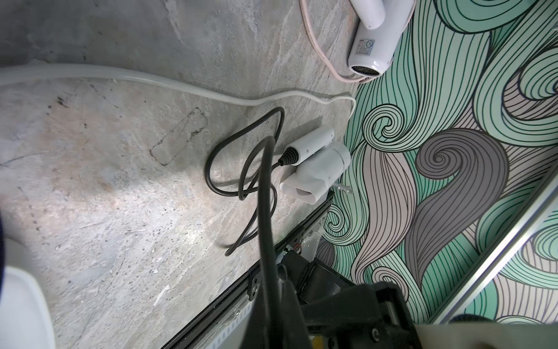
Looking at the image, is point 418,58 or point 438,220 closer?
point 418,58

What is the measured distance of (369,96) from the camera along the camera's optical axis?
526 millimetres

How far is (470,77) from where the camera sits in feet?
1.353

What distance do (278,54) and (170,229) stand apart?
211 mm

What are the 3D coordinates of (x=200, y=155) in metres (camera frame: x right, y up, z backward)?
(-0.072, 0.021, -0.189)

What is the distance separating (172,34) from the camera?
0.136 m

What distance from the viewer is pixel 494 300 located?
478 mm

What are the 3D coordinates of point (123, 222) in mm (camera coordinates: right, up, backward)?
(-119, -32, -154)

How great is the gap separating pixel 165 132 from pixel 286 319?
0.150 m

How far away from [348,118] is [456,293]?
20.10 inches

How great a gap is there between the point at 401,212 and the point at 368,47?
0.426 meters

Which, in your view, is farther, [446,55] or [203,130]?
[446,55]

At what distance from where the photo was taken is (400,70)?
47.5cm

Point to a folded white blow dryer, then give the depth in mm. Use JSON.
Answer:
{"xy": [317, 163], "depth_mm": 334}

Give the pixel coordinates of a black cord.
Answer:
(265,197)

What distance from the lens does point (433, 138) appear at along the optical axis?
18.62 inches

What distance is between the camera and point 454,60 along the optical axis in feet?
1.370

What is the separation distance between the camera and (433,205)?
511 mm

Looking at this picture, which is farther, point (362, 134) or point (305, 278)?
point (362, 134)
